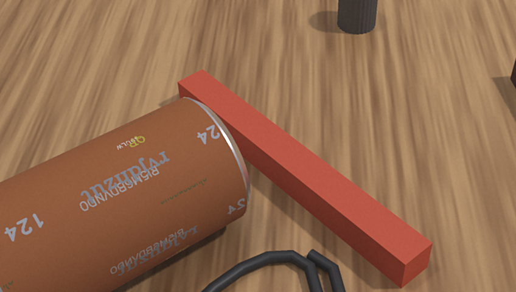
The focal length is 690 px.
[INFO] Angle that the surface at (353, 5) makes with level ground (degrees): 90
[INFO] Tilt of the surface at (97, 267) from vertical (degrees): 11
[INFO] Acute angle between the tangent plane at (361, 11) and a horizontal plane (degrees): 89
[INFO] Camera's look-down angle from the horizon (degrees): 44
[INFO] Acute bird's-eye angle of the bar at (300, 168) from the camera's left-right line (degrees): 50
